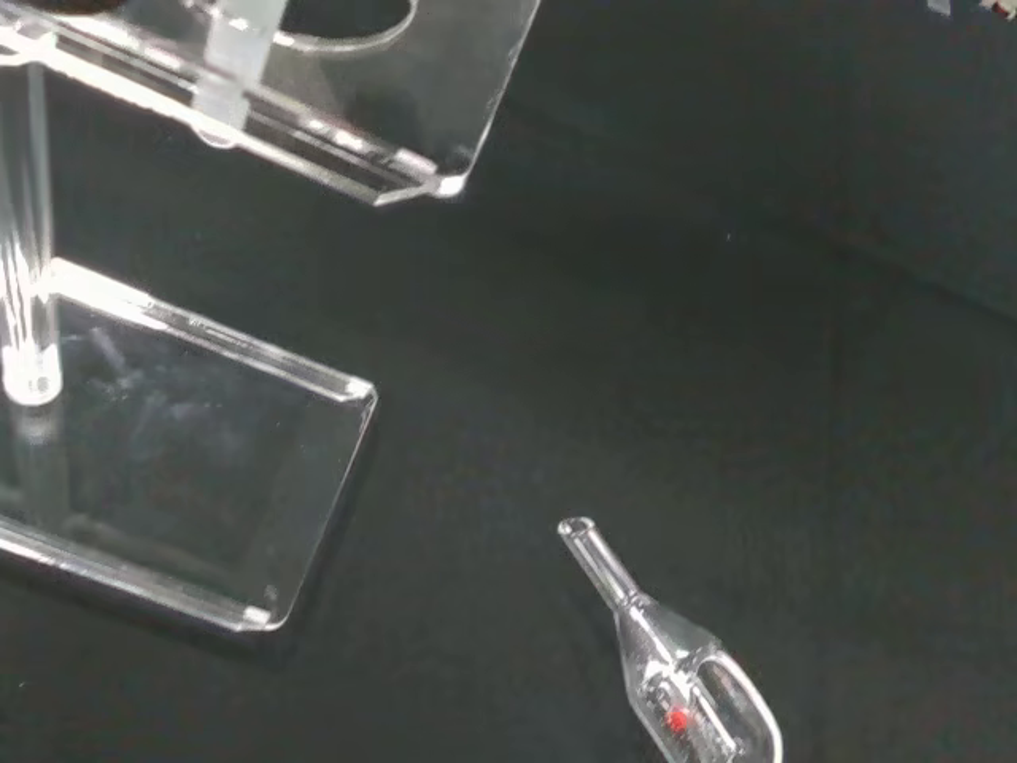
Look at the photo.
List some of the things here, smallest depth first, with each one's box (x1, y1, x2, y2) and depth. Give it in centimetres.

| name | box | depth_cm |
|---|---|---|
| clear glass tube | [0, 64, 62, 405] | 29.2 |
| clear acrylic rack | [0, 0, 539, 631] | 31.2 |
| clear glass flask | [558, 518, 783, 763] | 31.6 |

